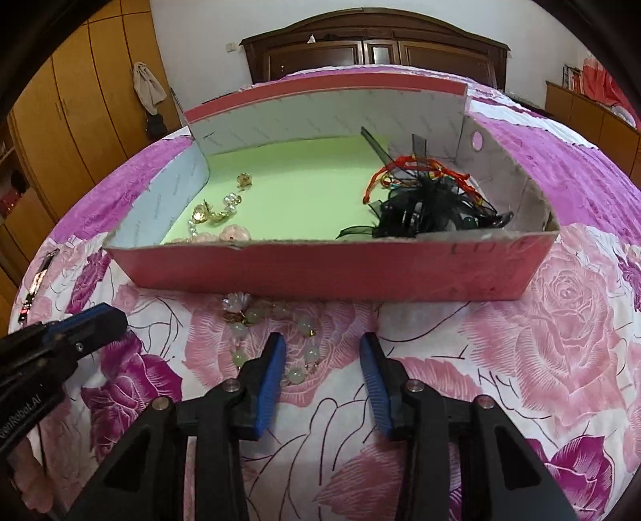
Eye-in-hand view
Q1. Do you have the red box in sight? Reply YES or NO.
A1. YES

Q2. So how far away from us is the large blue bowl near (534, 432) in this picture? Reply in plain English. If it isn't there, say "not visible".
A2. not visible

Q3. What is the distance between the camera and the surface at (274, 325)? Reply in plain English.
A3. I'd say 11.6 cm.

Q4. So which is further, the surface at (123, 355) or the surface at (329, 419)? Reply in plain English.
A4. The more distant is the surface at (123, 355).

